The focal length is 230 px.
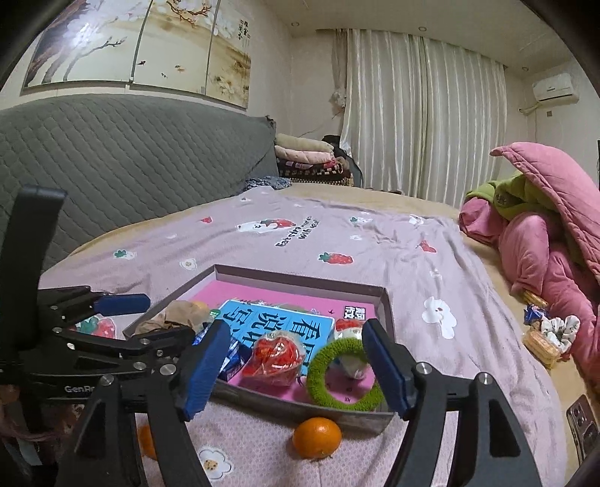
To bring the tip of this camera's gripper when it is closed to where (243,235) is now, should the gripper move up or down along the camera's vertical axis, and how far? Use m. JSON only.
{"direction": "up", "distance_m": 0.107}

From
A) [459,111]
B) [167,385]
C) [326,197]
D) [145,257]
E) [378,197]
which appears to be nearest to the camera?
[167,385]

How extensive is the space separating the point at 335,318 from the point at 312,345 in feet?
0.212

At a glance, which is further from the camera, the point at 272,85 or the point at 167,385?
the point at 272,85

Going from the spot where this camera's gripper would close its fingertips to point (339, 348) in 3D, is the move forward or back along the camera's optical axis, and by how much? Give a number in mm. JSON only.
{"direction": "forward", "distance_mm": 55}

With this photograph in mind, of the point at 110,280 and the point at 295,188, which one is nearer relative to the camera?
the point at 110,280

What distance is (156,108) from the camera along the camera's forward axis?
0.696 metres

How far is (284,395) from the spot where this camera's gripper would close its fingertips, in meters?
0.113

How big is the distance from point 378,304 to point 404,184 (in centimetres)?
256.7

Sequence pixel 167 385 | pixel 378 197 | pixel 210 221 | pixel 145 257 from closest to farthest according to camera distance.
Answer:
pixel 167 385, pixel 145 257, pixel 210 221, pixel 378 197

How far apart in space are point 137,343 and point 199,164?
1143mm

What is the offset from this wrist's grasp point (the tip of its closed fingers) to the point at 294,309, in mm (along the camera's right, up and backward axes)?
(-6, -33, -206)

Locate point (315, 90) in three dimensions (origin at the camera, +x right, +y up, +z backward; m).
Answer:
(0.220, 2.160, -2.299)

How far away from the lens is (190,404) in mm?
61

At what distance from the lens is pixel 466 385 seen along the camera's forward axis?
2.47 inches

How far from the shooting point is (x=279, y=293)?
1.232 ft

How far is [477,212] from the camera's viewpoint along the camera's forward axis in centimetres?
70.8

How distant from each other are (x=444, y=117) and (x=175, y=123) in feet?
8.930

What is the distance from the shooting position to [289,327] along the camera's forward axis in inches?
11.60

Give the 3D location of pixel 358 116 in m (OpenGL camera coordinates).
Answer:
(0.709, 1.716, -2.254)

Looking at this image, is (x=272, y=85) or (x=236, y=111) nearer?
(x=236, y=111)

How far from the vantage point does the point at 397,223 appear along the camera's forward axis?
2.446 ft

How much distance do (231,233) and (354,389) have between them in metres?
0.516

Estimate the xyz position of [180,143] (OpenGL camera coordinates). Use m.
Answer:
(-0.555, 0.561, -0.876)

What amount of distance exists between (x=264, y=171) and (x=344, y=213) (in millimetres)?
1078

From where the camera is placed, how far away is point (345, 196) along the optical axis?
1.252m

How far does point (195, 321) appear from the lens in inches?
9.42
